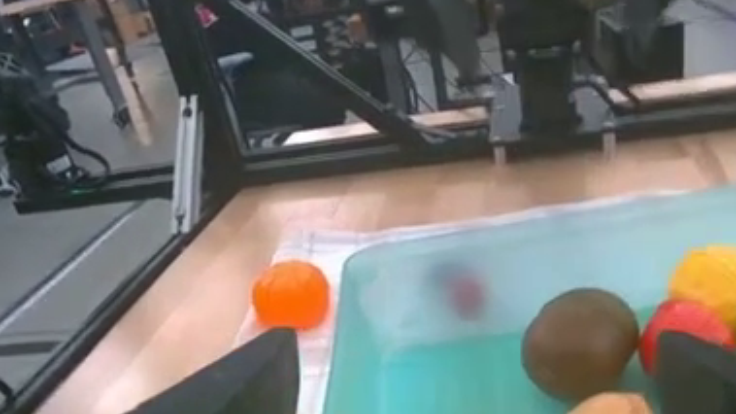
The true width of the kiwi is 48 mm.
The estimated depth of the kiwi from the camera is 297 mm.
